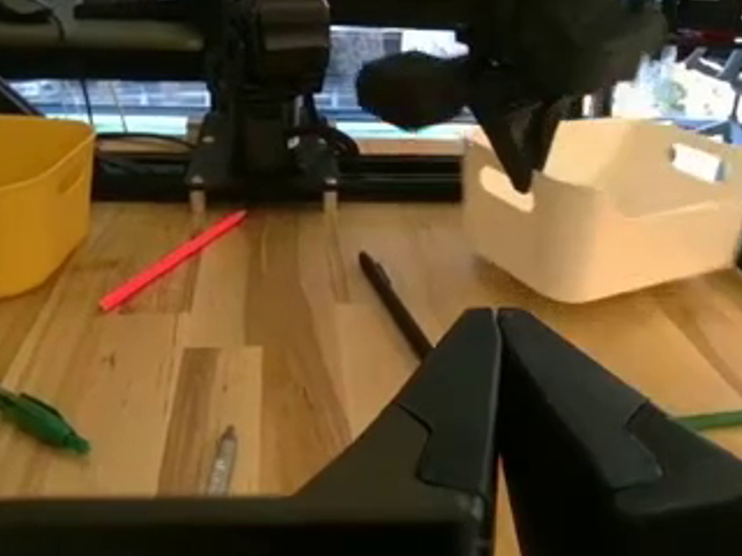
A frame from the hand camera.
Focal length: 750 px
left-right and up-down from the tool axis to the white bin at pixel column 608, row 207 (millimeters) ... right by 99 and down by 108
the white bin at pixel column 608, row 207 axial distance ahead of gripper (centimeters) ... 34.4
